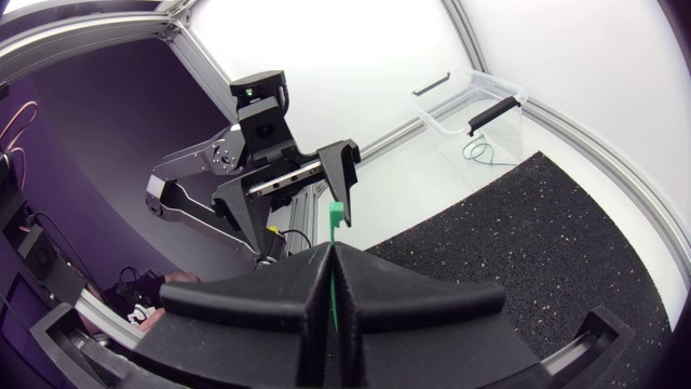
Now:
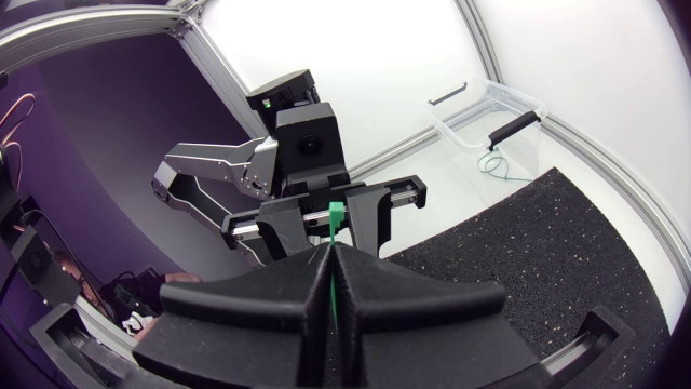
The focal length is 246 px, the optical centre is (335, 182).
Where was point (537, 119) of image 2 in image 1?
[517, 104]
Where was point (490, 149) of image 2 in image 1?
[471, 135]
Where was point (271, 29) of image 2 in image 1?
[257, 29]
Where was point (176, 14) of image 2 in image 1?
[165, 19]
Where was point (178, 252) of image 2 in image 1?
[176, 253]
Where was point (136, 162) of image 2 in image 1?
[131, 166]
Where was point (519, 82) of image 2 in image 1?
[503, 71]
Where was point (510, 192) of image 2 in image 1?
[495, 177]
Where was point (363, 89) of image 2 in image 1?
[349, 83]
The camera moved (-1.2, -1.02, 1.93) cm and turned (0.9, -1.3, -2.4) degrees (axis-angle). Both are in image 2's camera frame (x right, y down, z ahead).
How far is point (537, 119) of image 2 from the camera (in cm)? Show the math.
Same point in image 1: (517, 104)
Lens distortion: too large to triangulate
Depth: about 29.1 cm
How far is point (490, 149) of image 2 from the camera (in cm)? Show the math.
Same point in image 1: (471, 135)
Lens distortion: too large to triangulate
Depth: about 32.5 cm
